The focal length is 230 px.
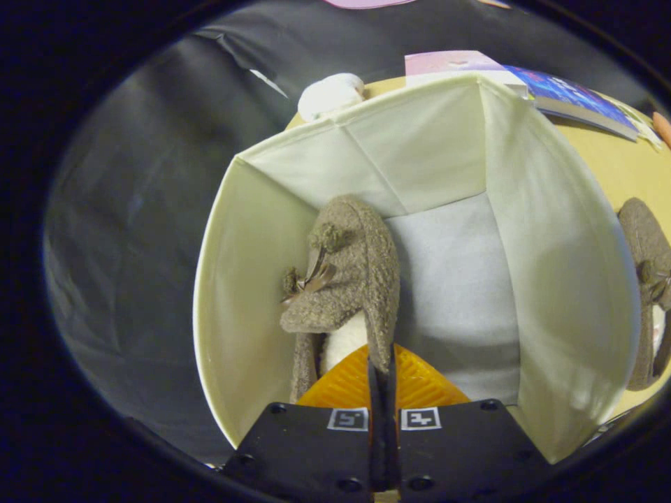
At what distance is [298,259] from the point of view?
0.202 meters

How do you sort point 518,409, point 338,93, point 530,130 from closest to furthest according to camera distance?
1. point 530,130
2. point 518,409
3. point 338,93

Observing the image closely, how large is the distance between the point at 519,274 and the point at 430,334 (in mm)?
93

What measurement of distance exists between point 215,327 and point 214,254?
0.054m

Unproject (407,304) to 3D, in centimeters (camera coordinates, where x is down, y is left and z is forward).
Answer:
(5.3, -6.2, 18.8)

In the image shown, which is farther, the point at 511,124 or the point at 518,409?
the point at 518,409

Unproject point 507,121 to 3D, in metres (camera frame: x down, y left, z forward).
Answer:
(-0.080, -0.081, 0.074)

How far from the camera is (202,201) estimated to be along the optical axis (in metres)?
0.519

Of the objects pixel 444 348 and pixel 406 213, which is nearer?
pixel 444 348

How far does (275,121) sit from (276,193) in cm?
65.9

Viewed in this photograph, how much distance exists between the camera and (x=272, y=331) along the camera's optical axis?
16.5cm

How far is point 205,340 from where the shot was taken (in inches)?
4.69

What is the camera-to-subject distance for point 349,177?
0.172 meters

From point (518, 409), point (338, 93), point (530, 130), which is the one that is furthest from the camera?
point (338, 93)

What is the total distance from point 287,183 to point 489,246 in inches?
7.22

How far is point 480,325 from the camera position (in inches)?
5.85

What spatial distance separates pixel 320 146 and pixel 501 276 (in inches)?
7.09

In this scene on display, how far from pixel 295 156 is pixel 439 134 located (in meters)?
0.101

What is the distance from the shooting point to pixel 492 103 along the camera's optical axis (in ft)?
0.254

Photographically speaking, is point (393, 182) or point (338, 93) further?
point (338, 93)

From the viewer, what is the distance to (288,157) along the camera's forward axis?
15.3cm

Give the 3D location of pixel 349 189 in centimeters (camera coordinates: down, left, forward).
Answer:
(-6.0, -1.0, 18.7)

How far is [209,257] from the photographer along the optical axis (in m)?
0.137
